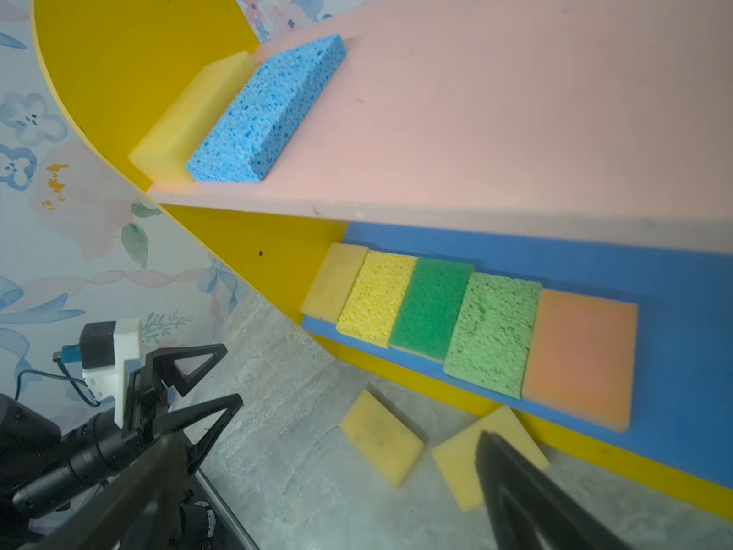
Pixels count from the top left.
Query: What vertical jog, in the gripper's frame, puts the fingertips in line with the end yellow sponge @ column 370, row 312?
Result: down 134 mm
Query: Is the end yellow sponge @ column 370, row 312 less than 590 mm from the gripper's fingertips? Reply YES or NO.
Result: YES
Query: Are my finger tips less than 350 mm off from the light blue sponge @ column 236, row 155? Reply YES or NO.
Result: YES
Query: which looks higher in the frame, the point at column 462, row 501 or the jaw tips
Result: the jaw tips
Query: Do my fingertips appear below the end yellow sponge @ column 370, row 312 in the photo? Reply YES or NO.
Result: YES
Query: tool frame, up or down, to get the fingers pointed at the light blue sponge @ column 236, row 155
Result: up
